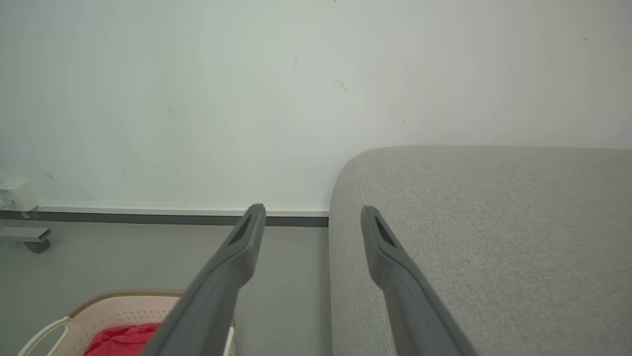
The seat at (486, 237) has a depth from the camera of 10 inches.
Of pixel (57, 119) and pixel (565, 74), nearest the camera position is pixel (565, 74).
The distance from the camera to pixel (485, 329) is 7 inches.
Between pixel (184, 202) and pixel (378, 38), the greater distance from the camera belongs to pixel (184, 202).
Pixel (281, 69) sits 22 inches from the camera.
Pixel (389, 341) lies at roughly 8 inches from the camera.
